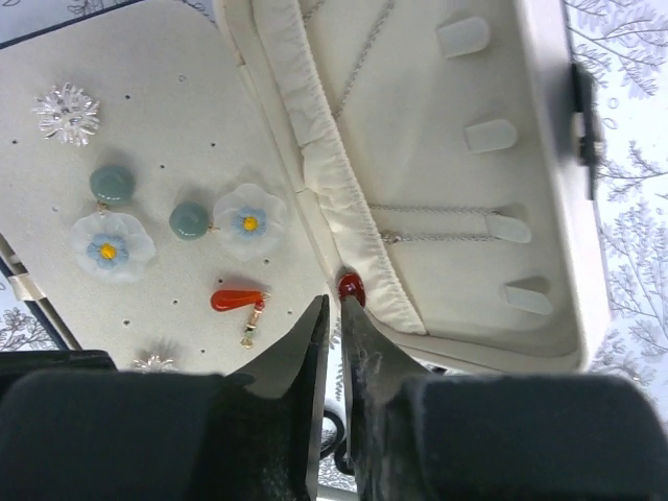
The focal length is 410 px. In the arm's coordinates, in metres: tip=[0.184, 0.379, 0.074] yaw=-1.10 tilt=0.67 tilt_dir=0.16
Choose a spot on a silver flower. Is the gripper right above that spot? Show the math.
Silver flower: pixel (68, 112)
Where the gripper would land: (319, 280)
Gap right in the image ≈ -0.089 m
Gap up in the image ≈ 0.069 m
Image right, in the arm's axes = (cos(yaw), sin(yaw)) = (cos(-1.10), sin(-1.10)) = (0.454, -0.891)
Image up, in the arm's axes = (-sin(yaw), cos(yaw)) = (0.891, 0.454)
Move = gap right × image right + gap up × image up = -0.089 × (0.454, -0.891) + 0.069 × (0.891, 0.454) = (0.021, 0.111) m
Target = tip + move = (0.184, 0.379) + (0.021, 0.111) = (0.205, 0.490) m
Length of the move = √(0.021² + 0.111²) = 0.113 m
Lined up (within 0.02 m)? 0.113 ≥ 0.02, so no
